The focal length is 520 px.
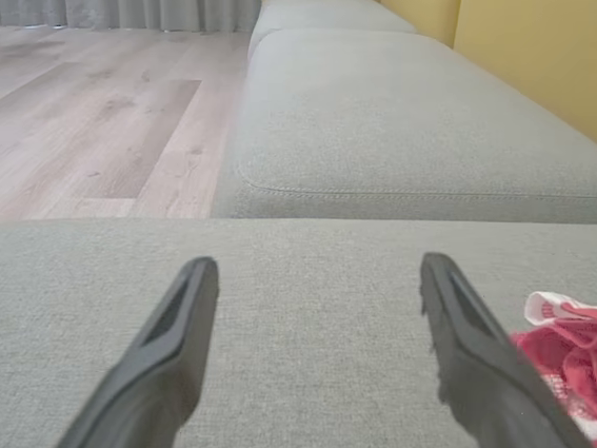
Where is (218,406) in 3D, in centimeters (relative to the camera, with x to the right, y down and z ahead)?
(-4.0, 9.2, 26.0)

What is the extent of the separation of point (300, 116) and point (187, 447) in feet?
1.897

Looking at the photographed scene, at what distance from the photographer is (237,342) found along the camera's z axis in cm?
30.0

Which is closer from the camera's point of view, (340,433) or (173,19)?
(340,433)

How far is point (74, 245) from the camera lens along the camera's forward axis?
413mm

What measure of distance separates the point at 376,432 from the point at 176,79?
235.0 centimetres

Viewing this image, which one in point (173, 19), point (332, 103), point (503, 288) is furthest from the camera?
point (173, 19)

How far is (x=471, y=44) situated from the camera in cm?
140.7

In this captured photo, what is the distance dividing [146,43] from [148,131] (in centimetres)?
167.7

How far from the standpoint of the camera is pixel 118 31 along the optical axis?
11.597 ft

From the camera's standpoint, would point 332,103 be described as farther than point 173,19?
No

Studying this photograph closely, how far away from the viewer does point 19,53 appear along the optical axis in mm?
2791

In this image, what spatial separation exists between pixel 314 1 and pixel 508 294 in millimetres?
2096

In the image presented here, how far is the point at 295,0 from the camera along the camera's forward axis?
2.198m

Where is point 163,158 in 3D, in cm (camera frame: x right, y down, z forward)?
(-40.0, -19.5, 154.8)

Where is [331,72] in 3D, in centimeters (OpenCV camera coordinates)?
(6.1, -28.1, 95.4)

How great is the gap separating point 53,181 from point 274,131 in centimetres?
90.2

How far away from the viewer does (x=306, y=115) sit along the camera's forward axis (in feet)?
2.484

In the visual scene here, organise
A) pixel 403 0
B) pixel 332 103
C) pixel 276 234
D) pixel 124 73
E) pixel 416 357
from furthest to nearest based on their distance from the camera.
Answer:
pixel 124 73, pixel 403 0, pixel 332 103, pixel 276 234, pixel 416 357

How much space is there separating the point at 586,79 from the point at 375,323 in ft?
2.527

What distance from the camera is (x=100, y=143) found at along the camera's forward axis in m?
1.642

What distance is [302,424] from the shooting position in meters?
0.250

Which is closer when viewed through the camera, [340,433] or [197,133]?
[340,433]
